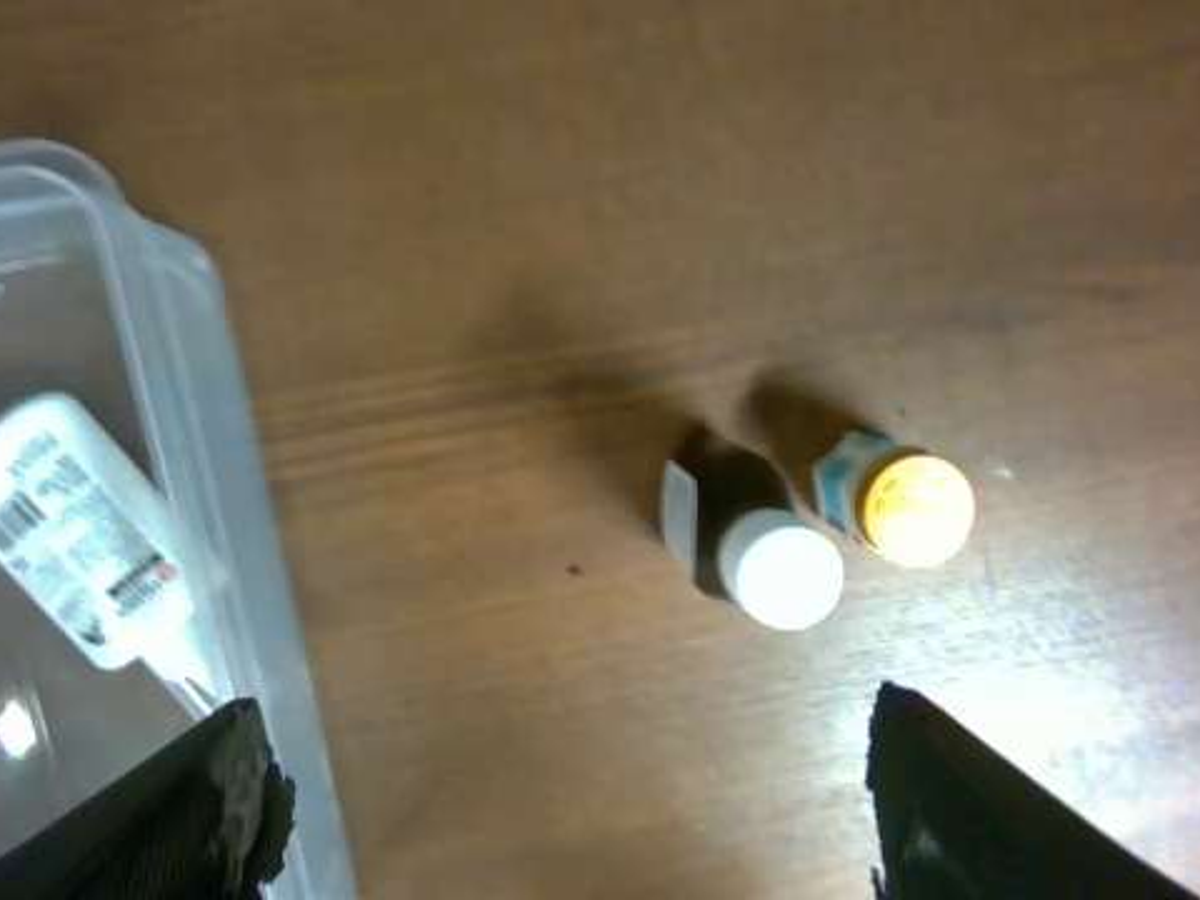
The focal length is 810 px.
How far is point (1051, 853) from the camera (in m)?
0.061
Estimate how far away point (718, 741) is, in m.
0.349
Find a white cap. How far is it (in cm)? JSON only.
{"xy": [781, 563], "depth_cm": 22.2}
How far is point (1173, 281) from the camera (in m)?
0.324
